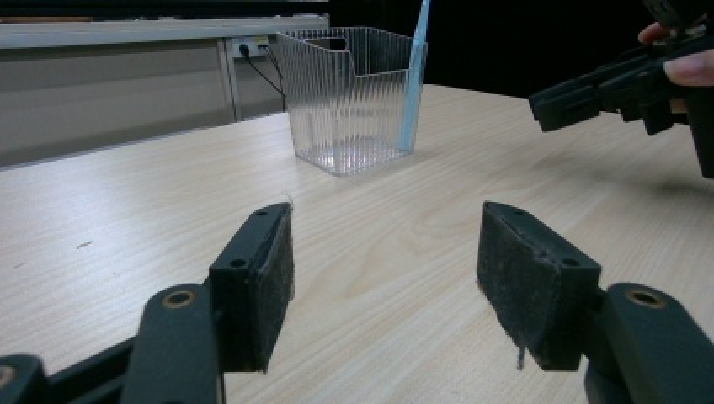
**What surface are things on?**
They are on a light wood-grain tabletop.

**Which of point x=581, y=201 and point x=445, y=310 is the camera farther from?**
Point x=581, y=201

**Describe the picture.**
An open black gripper faces a clear ribbed plastic bin with a light-blue stick-like item in it, while a hand holds another black device at the right.

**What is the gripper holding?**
The gripper's jaws are open and holding nothing.

**Estimate the distance between the camera and point x=507, y=369.**
6.0 inches

**When you look at this photo, can you tell me which of the two, the light-blue stick @ x=415, y=79 or point x=581, y=214, is positioned farther away from the camera that took it?**
The light-blue stick @ x=415, y=79

**The light-blue stick @ x=415, y=79 from point x=581, y=201, distance?**
6.7 inches

